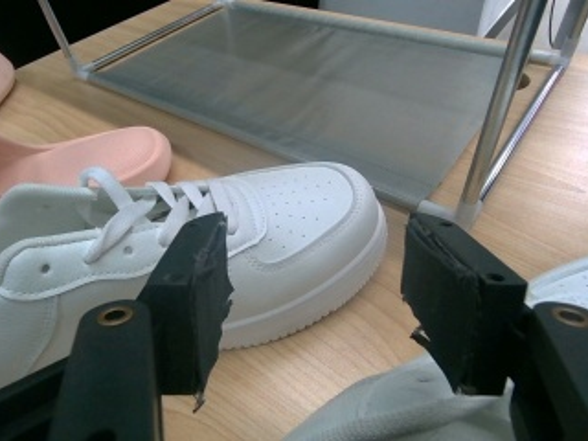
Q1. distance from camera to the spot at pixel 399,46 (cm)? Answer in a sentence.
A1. Measured from the camera, the spot at pixel 399,46 is 45.5 cm away.

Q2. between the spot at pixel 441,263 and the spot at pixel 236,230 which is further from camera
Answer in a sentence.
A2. In terms of distance to the camera, between the spot at pixel 441,263 and the spot at pixel 236,230 the larger belongs to the spot at pixel 236,230.

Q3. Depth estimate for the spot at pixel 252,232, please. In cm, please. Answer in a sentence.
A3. The picture puts the spot at pixel 252,232 at a depth of 19.7 cm.

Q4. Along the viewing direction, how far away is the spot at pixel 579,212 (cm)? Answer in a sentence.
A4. The spot at pixel 579,212 has a depth from the camera of 27.4 cm.

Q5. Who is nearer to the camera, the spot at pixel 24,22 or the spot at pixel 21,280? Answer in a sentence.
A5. Of the two, the spot at pixel 24,22 and the spot at pixel 21,280, the one nearest the camera is the spot at pixel 21,280.

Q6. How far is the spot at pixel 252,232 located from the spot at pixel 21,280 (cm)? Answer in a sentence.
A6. distance from the spot at pixel 252,232 to the spot at pixel 21,280 is roughly 9.8 cm

